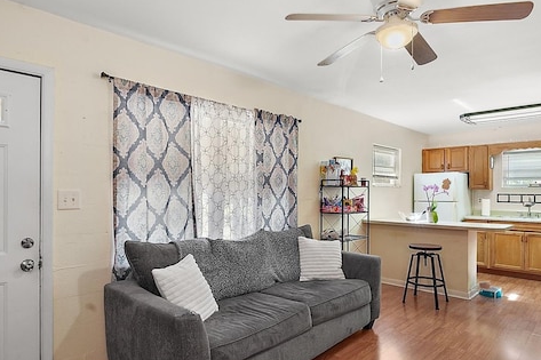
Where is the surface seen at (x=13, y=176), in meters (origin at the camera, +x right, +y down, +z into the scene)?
(-1.57, -0.02, 2.19)

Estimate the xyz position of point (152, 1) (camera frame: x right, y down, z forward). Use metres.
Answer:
(-0.72, -1.09, 2.22)

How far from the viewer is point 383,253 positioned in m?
4.86

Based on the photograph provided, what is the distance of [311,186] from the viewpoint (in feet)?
13.9

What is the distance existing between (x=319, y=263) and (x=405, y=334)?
99 centimetres

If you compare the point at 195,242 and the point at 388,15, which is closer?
the point at 388,15

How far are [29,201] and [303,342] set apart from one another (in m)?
2.03

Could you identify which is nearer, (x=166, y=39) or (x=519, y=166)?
(x=166, y=39)

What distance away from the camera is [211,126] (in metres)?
3.18

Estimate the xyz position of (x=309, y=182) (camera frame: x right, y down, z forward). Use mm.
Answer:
(470, 32, 4214)

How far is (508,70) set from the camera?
10.7 ft

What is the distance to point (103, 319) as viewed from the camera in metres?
2.50

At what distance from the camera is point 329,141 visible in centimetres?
452

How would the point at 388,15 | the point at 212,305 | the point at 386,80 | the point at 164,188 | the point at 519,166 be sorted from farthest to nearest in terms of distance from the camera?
the point at 519,166, the point at 386,80, the point at 164,188, the point at 212,305, the point at 388,15

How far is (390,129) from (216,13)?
13.5ft

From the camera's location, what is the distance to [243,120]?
345cm

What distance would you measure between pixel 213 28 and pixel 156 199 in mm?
1349

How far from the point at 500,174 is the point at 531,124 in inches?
35.9

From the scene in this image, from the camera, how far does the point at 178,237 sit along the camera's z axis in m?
2.91

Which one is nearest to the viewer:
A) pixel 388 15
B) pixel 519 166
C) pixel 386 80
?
pixel 388 15

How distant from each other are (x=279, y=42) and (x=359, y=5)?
28.8 inches

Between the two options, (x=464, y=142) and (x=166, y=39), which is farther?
(x=464, y=142)

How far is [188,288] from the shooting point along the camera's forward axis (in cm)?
228
